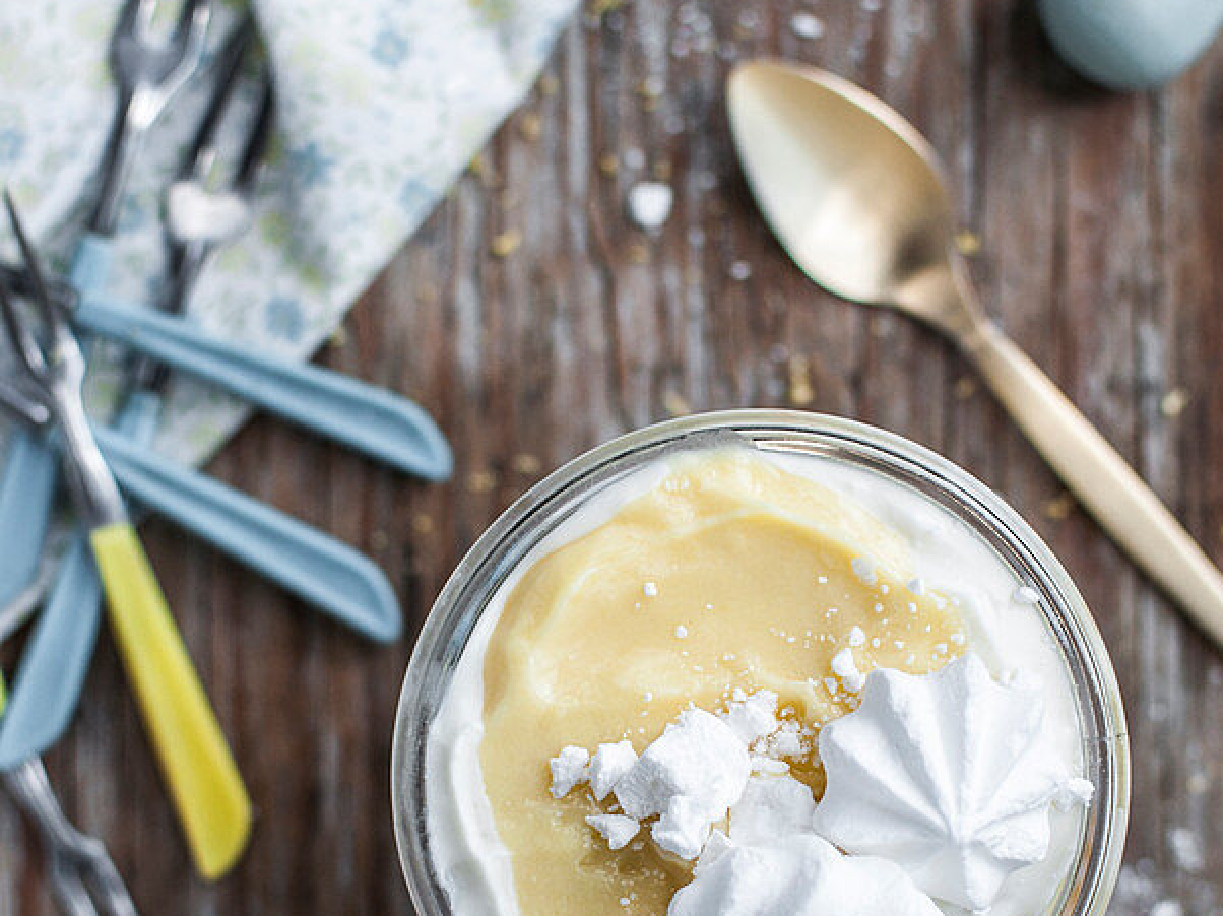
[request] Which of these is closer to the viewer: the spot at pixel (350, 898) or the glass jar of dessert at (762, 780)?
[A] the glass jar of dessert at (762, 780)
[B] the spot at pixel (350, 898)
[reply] [A]
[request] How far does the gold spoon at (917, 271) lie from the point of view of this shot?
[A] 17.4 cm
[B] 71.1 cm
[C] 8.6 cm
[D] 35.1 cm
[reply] [D]
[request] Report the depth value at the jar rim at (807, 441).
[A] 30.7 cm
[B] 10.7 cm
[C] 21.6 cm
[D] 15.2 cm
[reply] [A]
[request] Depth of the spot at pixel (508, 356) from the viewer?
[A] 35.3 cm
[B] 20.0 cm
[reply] [A]
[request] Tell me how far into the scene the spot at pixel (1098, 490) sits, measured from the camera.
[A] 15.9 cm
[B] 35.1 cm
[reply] [B]
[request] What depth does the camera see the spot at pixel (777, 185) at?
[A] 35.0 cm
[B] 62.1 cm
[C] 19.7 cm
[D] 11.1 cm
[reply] [A]
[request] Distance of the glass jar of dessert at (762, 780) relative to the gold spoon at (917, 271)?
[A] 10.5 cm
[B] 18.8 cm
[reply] [A]
